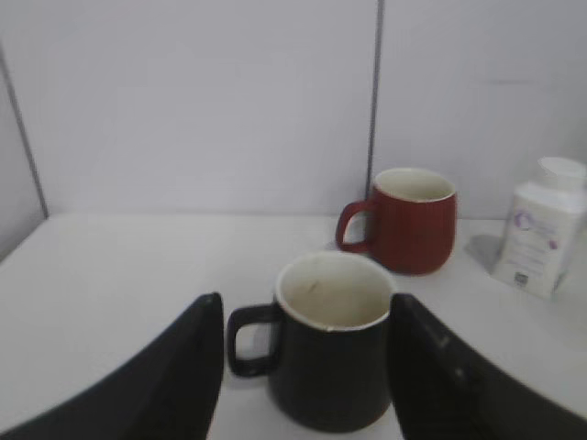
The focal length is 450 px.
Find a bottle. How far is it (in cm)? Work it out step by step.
Pixel: (548, 205)
Opposite edges: (526, 290), (562, 158)
Span in pixels = sqrt((562 - 526)**2 + (290 - 158)**2) = 137 px
Physical span ~ 12.5 cm
Distance = focal length * physical span / span in pixels = 450 * 12.5 / 137 = 41.1 cm
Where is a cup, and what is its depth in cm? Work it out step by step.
Pixel: (410, 205)
Opposite edges: (355, 202), (454, 235)
Span in pixels = sqrt((454 - 355)**2 + (235 - 202)**2) = 104 px
Physical span ~ 10.0 cm
Distance = focal length * physical span / span in pixels = 450 * 10.0 / 104 = 43.3 cm
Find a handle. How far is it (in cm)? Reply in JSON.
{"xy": [266, 313], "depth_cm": 28.4}
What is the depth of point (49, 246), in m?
0.483
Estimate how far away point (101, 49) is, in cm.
47.3
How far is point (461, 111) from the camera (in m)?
0.501
